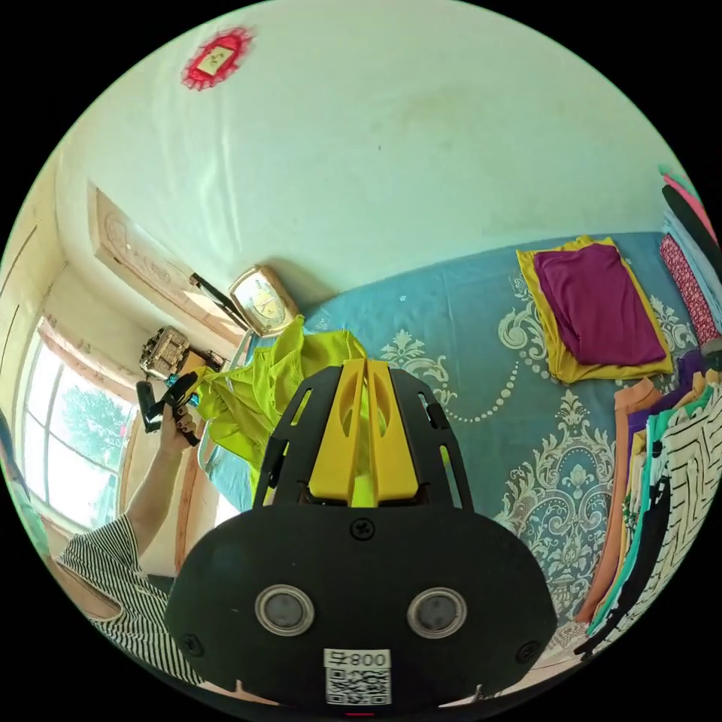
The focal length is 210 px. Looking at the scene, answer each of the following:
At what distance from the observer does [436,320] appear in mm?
480

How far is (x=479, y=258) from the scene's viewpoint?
485mm

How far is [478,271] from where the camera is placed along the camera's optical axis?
468mm

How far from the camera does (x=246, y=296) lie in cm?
83.4

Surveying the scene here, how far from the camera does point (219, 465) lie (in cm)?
74.2

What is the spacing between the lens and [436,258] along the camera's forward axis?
56.3 cm

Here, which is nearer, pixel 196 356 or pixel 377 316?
pixel 377 316

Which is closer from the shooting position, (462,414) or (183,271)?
(462,414)

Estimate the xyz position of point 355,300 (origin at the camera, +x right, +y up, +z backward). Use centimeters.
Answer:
(-2.9, 22.9, -70.2)

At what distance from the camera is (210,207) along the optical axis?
0.50m

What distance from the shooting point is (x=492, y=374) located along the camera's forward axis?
0.35 meters

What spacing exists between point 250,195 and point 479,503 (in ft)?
3.10

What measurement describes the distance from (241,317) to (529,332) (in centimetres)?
126.9

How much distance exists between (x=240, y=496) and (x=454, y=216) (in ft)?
3.57

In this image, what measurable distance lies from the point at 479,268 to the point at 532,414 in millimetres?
387

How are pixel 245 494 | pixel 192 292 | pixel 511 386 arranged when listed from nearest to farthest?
pixel 511 386
pixel 245 494
pixel 192 292

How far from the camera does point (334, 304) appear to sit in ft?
2.51

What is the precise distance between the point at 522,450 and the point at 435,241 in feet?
1.81

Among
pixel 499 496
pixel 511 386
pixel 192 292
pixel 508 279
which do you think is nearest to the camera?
pixel 499 496

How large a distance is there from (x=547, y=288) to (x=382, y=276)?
0.50 meters

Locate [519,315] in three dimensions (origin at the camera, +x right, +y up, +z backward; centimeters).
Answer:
(32.6, 10.9, -36.4)

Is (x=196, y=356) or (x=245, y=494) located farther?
(x=196, y=356)

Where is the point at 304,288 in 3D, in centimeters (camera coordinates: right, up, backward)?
(-24.0, 32.2, -80.7)
